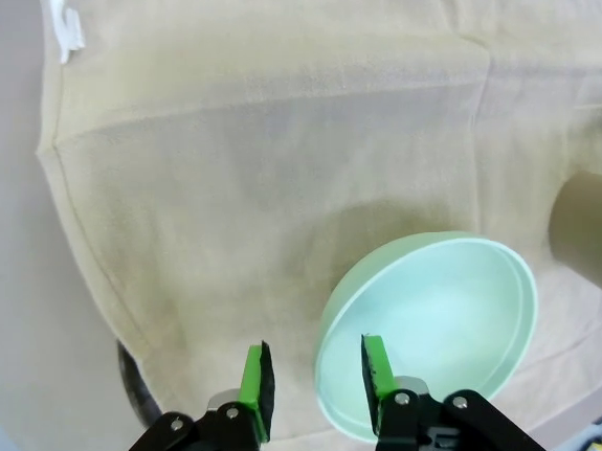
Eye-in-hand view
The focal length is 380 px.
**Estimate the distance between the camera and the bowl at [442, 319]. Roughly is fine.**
20 cm

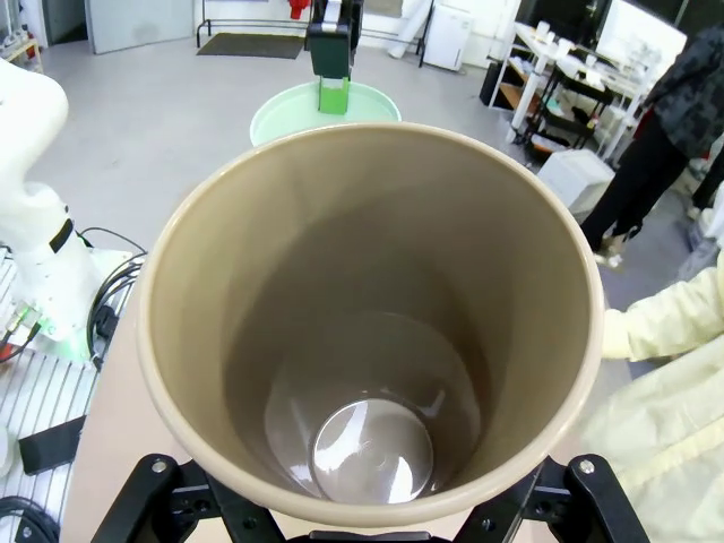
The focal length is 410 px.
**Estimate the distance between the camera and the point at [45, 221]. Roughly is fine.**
44 cm

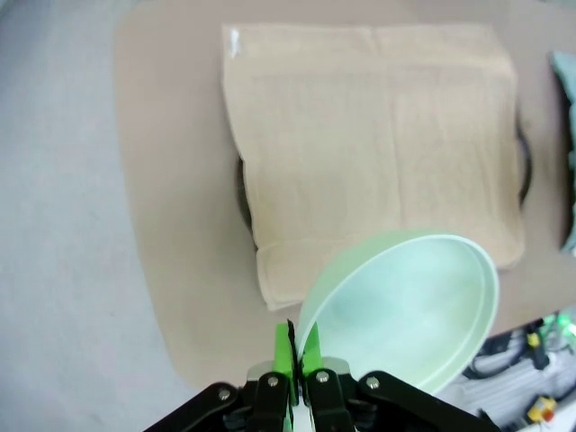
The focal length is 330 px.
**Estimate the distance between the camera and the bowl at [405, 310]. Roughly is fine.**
19 cm

